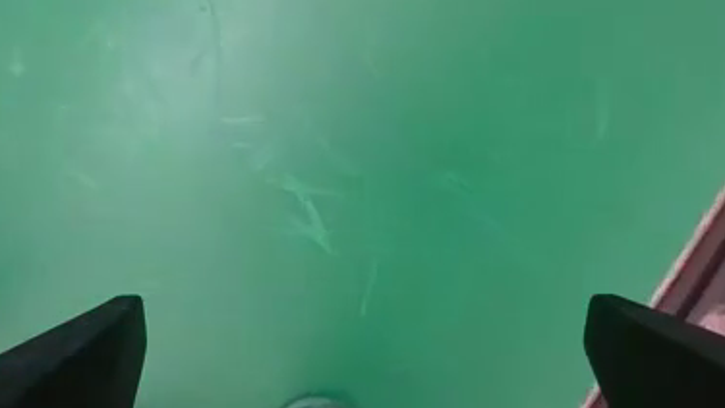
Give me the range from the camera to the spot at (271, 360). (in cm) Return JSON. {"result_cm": 28.7}
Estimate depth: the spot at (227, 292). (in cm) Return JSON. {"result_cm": 28.1}
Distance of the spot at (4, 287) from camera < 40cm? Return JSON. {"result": true}
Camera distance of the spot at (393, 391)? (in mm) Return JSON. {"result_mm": 296}
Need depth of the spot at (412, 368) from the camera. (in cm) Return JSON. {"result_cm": 29.6}
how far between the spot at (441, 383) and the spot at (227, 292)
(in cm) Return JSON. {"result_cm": 11.0}
